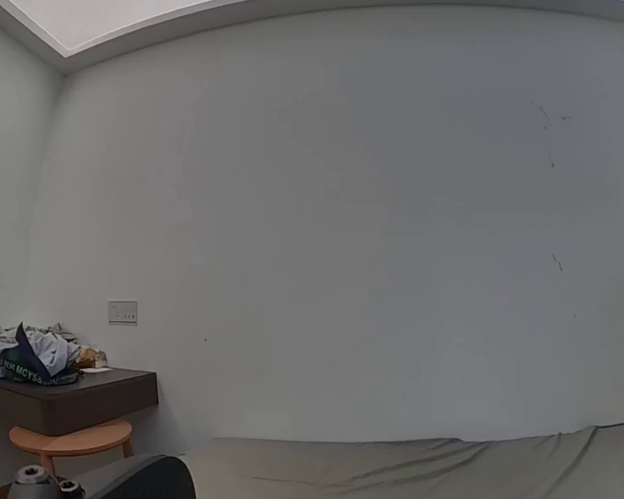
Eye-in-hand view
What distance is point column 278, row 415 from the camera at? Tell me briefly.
About 143 centimeters from the camera.

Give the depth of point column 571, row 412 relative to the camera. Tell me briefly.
114 centimeters.

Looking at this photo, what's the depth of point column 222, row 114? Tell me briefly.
Roughly 170 centimeters.

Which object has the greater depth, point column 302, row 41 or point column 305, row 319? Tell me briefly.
Looks like point column 302, row 41.

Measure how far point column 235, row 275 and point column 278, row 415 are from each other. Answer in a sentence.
It's about 56 centimeters.

